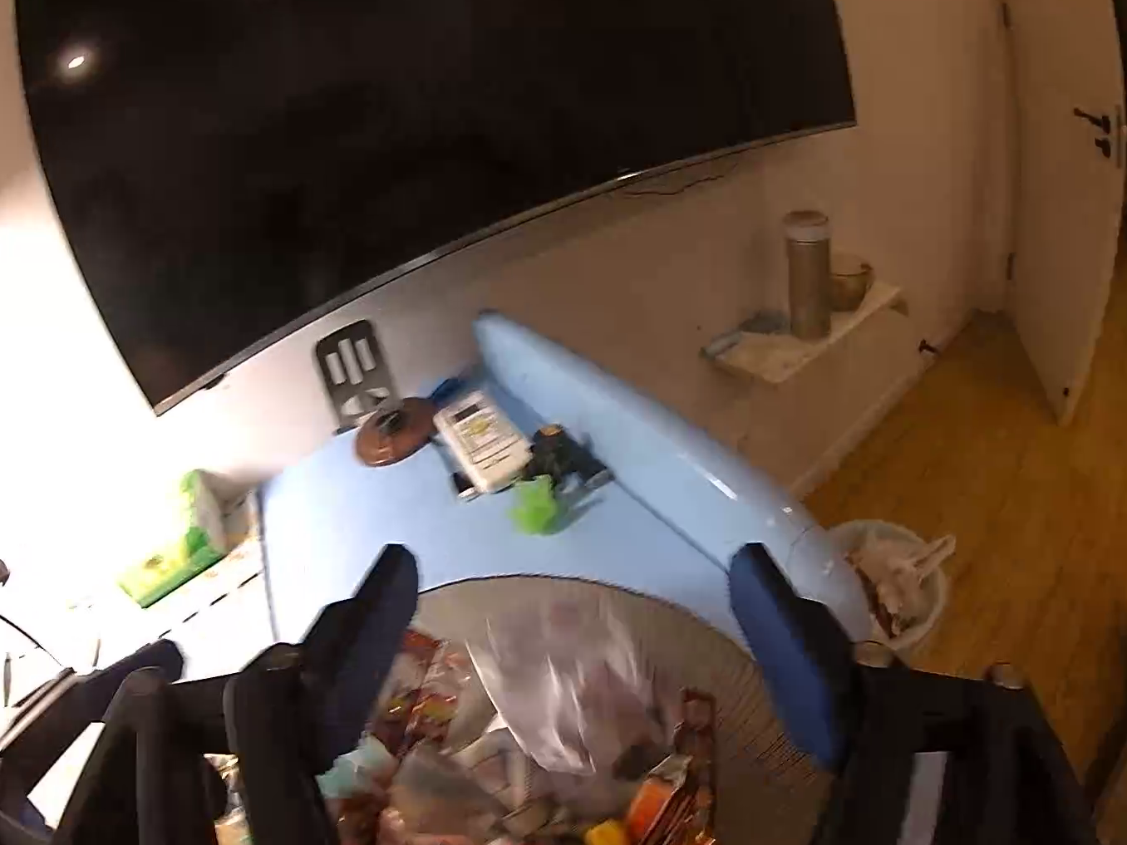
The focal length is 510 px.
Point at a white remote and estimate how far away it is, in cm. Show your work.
Location: (492, 452)
Opposite edges: (458, 459), (509, 421)
Span in pixels = sqrt((509 - 458)^2 + (459 - 421)^2) = 64 px
Real span ≈ 5.5 cm
Distance from the camera = focal length * real span / span in pixels = 510 * 5.5 / 64 = 43.8 cm
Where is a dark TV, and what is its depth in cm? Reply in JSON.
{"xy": [307, 58], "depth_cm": 27.0}
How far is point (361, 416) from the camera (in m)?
0.439
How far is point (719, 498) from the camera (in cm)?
26.8
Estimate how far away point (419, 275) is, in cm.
48.1
